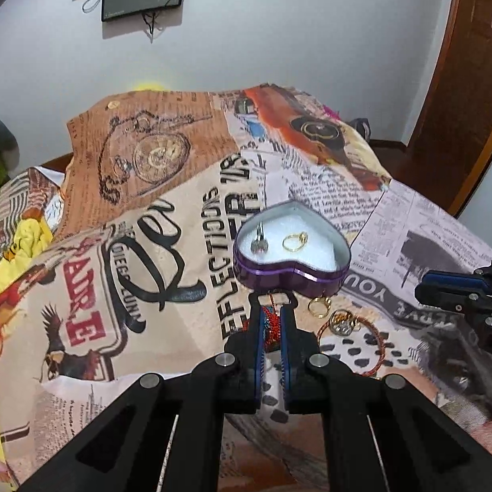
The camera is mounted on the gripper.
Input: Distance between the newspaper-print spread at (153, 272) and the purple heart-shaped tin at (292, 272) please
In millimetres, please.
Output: around 142 millimetres
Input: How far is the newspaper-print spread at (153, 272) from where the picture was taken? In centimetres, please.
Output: around 23.0 centimetres
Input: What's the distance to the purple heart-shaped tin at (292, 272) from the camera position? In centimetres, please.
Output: around 19.6 centimetres
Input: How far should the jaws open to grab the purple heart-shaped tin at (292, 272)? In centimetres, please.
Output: around 10.1 centimetres
